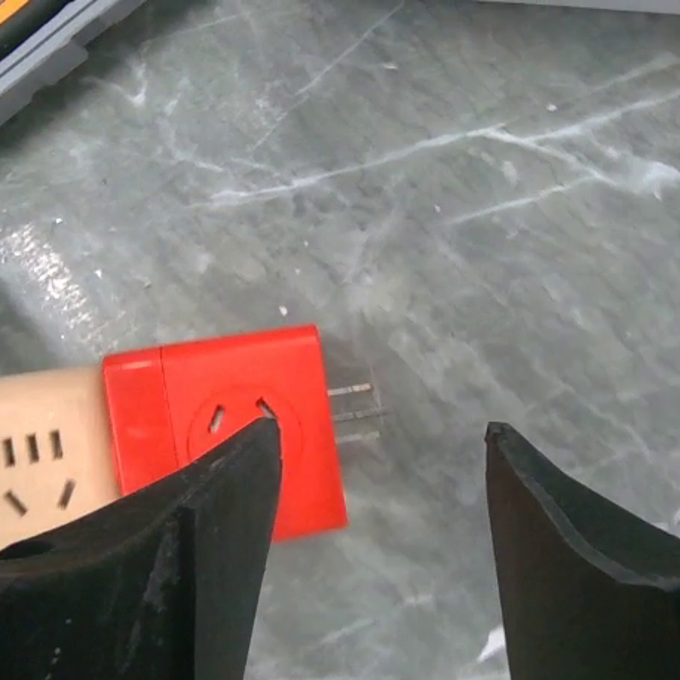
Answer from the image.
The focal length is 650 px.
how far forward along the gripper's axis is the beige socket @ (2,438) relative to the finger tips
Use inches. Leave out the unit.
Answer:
0.5
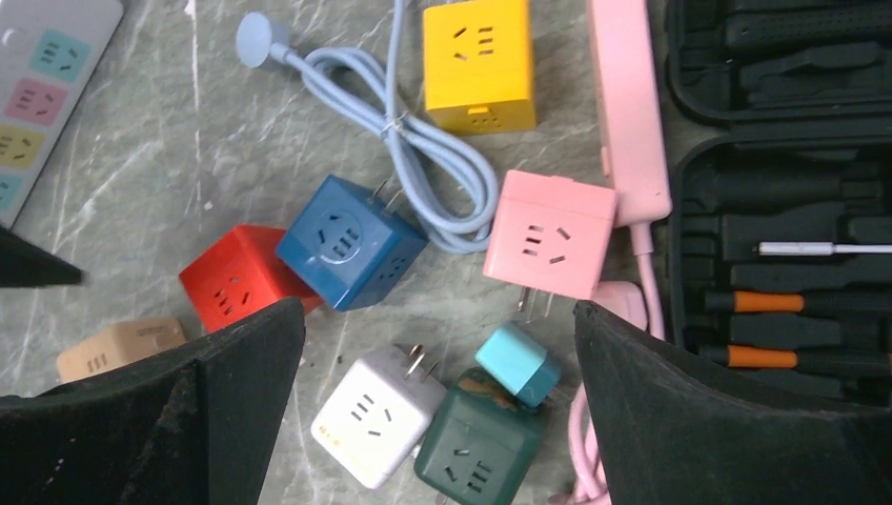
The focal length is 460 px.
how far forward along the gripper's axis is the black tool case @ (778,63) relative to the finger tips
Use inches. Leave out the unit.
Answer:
6.2
